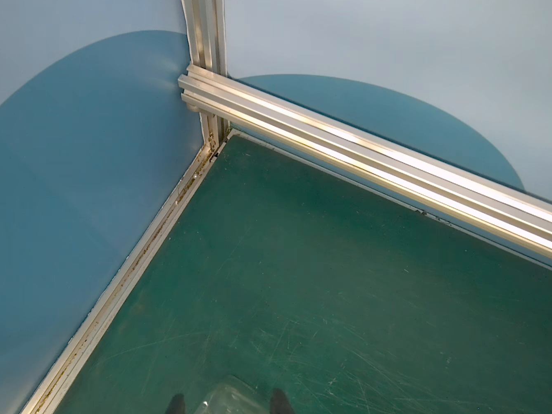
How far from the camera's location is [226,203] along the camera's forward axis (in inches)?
14.39

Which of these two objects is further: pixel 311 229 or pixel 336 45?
pixel 311 229

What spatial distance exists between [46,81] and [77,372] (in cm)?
26.8

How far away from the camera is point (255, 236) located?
13.79 inches

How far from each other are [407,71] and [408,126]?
0.059m

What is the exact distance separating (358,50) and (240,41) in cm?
13.1

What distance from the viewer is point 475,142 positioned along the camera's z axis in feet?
1.081

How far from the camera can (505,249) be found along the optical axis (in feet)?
1.256

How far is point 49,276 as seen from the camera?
0.237 m

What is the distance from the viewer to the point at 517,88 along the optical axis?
0.281 m

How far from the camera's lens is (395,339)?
31.9 centimetres

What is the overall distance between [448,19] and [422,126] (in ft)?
0.317

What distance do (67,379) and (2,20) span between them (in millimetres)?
303

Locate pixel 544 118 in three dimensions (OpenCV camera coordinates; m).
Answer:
(0.221, -0.067, 0.292)

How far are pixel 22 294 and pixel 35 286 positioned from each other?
0.013 meters

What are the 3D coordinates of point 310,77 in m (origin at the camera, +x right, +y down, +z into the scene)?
(0.034, -0.134, 0.343)

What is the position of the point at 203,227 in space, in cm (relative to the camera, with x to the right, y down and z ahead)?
(-9.6, 2.5, 34.7)

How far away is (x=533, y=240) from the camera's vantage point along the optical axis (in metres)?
0.326

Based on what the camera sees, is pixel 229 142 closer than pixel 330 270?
No

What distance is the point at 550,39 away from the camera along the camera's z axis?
0.828 ft

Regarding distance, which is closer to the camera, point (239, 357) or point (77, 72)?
point (77, 72)
